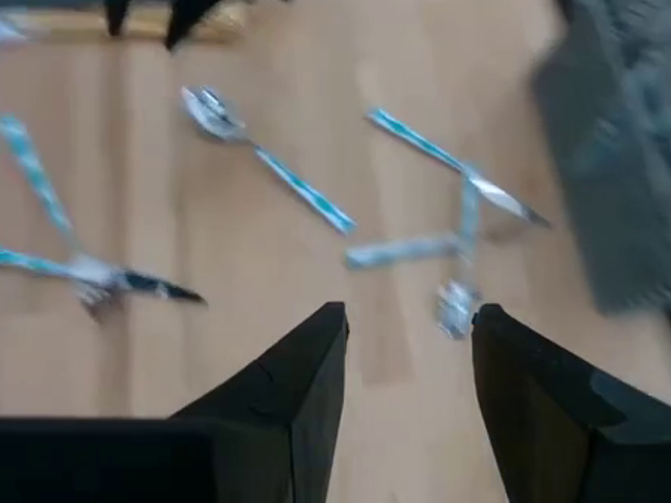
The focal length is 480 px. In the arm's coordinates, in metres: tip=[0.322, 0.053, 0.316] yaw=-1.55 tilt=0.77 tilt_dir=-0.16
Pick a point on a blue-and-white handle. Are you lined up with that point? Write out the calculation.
Blue-and-white handle: at (326, 209)
Spot straight below the gripper: (310, 404)
Error right in the picture ~ 0.007 m
Error up in the picture ~ 0.176 m
Picture right, in the arm's axes = (cos(yaw), sin(yaw)) = (cos(-1.55), sin(-1.55)) = (0.021, -1.000)
Picture up, in the arm's axes = (-sin(yaw), cos(yaw)) = (1.000, 0.021)
Move = error right * picture right + error up * picture up = 0.007 * (0.021, -1.000) + 0.176 * (1.000, 0.021) = (0.176, -0.003) m
New position = tip + move = (0.322, 0.053) + (0.176, -0.003) = (0.498, 0.050) m
Distance to move = sqrt(0.176**2 + (-0.003)**2) = 0.176 m
Lined up (within 0.02 m)? 0.176 >= 0.02, so no
